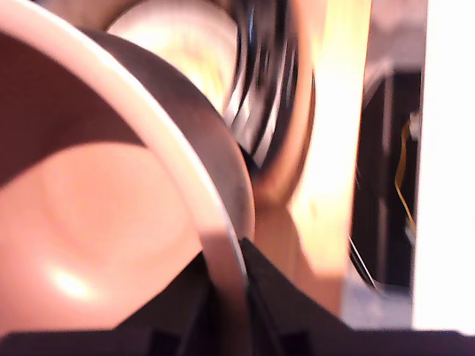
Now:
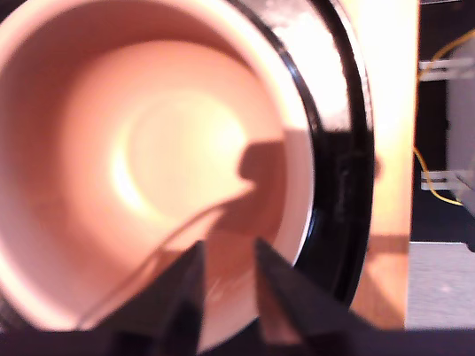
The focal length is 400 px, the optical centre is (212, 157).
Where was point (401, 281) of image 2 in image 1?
[342, 230]
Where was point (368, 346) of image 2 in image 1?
on the gripper
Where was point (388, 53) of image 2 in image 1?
[345, 37]
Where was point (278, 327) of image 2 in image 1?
on the gripper
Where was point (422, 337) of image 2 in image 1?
on the gripper
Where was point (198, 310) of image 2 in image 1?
on the gripper
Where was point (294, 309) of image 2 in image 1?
on the gripper
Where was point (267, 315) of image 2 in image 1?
on the gripper
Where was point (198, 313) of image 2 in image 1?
on the gripper
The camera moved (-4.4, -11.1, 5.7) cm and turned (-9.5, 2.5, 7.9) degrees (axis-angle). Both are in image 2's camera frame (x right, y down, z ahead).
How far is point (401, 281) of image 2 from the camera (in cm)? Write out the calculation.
Match in image 1: (342, 230)
Lens distortion: small
Corrected for the turn = (342, 230) rotated by (9.5, -2.5, -7.9) degrees = (326, 146)
Shift in y = 146 - 281 = -135 px
Pixels from centre = 146 - 157 = -11 px
Depth = (focal length · move down - pixels from centre · move ahead) / shift = (400 · (-11.1) - (-11) · 5.7) / (-135) = (-4440 - (-62.7)) / (-135) = -4377.3 / (-135) = 32.4 cm
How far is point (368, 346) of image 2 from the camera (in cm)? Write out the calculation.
Match in image 1: it moves with the camera, so can't triangulate
Estimated depth ≈ 5.4 cm
